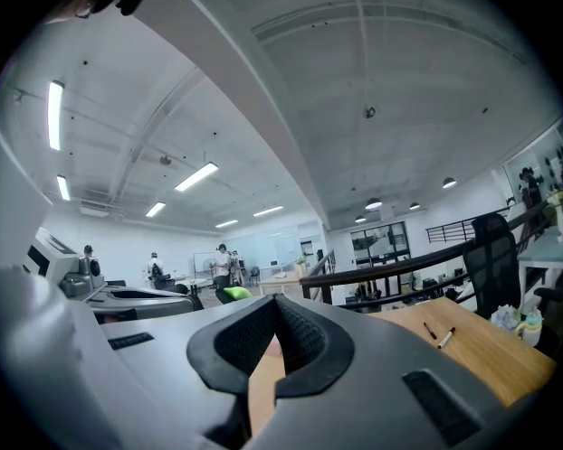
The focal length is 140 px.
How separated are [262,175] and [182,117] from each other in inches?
107.13

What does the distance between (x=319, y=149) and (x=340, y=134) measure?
648mm

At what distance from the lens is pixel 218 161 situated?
10.359 ft

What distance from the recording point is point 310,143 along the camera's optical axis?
2957 millimetres

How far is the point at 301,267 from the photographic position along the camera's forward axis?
7.061ft

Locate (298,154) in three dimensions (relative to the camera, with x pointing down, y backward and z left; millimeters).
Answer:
(-739, -1355, -178)

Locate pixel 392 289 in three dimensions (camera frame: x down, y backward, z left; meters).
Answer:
(3.777, -6.374, -6.554)

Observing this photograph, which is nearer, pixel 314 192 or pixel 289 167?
pixel 289 167

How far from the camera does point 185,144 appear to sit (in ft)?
7.586

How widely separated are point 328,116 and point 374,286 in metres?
8.377

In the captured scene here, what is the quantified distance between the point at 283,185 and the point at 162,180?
401.4cm

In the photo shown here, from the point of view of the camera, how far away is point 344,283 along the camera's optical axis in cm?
82.8

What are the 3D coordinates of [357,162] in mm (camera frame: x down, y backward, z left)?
(-1971, -3792, -2363)

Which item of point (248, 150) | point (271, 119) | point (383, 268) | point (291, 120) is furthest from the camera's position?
point (248, 150)

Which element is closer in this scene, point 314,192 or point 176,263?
point 314,192

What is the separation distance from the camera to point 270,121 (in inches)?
35.61

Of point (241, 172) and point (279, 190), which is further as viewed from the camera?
point (279, 190)

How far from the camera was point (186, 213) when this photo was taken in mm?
5468

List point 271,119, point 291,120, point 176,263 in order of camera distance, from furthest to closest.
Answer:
point 176,263 > point 291,120 > point 271,119

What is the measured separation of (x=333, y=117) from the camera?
226.0cm

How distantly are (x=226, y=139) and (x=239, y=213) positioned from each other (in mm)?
4307

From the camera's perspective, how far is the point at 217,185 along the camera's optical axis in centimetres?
421.0

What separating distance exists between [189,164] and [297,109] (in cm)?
280.9
